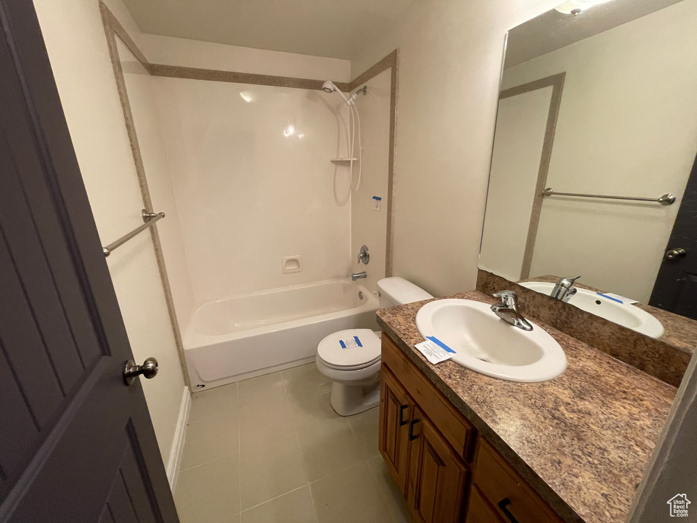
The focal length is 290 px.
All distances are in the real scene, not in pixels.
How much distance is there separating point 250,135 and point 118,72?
41.0 inches

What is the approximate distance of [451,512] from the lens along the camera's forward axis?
0.86m

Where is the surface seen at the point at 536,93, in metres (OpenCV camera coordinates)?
(0.67, -0.60, 1.03)

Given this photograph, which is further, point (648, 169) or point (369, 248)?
point (369, 248)

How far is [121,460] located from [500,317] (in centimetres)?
118

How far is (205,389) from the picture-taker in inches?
78.2

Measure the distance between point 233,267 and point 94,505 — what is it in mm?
2142

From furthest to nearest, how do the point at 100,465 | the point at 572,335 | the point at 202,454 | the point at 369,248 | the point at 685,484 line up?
1. the point at 369,248
2. the point at 202,454
3. the point at 572,335
4. the point at 100,465
5. the point at 685,484

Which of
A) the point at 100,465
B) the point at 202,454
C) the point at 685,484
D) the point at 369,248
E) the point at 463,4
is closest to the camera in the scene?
the point at 685,484

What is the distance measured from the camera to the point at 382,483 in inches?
54.2

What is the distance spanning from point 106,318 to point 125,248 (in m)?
0.72

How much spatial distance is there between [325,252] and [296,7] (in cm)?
179

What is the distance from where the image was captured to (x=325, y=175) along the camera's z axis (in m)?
2.57

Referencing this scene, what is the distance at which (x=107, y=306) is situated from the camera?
0.62 meters

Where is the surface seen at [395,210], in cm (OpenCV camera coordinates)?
(32, -34, 195)

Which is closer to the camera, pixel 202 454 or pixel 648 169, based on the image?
pixel 648 169

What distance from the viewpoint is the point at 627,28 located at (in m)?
0.79

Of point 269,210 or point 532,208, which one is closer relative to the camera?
point 532,208

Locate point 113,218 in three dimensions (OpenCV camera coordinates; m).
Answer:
(-0.88, -0.16, 1.09)

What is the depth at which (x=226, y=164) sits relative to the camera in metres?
2.29

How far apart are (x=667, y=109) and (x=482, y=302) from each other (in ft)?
2.57

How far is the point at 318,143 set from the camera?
248cm

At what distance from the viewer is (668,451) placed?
0.94ft
